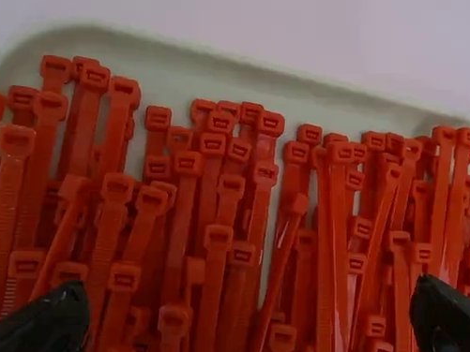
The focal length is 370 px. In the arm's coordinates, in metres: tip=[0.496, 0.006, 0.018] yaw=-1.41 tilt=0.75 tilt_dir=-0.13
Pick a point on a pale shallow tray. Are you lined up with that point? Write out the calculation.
Pale shallow tray: at (173, 73)
Going straight down, the gripper lands at: (227, 288)
Offset right in the image ≈ -0.021 m
Offset up in the image ≈ 0.078 m
Image right, in the arm's axes = (cos(yaw), sin(yaw)) = (cos(-1.41), sin(-1.41)) = (0.160, -0.987)
Image up, in the arm's axes = (-sin(yaw), cos(yaw)) = (0.987, 0.160)
Move = offset right × image right + offset up × image up = -0.021 × (0.160, -0.987) + 0.078 × (0.987, 0.160) = (0.074, 0.033) m
New position = tip + move = (0.496, 0.006) + (0.074, 0.033) = (0.570, 0.039) m
Distance to move = √(0.074² + 0.033²) = 0.081 m
Lined up (within 0.02 m)? 0.081 ≥ 0.02, so no
